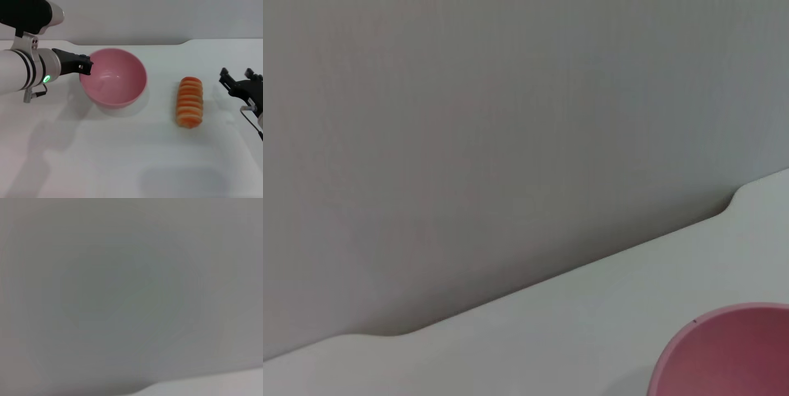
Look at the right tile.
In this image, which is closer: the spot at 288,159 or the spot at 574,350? The spot at 288,159, I think.
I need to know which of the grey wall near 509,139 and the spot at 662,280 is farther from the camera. That would be the spot at 662,280.
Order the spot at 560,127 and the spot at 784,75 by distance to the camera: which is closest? The spot at 560,127 sits closer.
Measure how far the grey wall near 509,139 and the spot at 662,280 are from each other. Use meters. About 0.175 m.
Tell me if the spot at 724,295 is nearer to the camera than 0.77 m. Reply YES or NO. YES
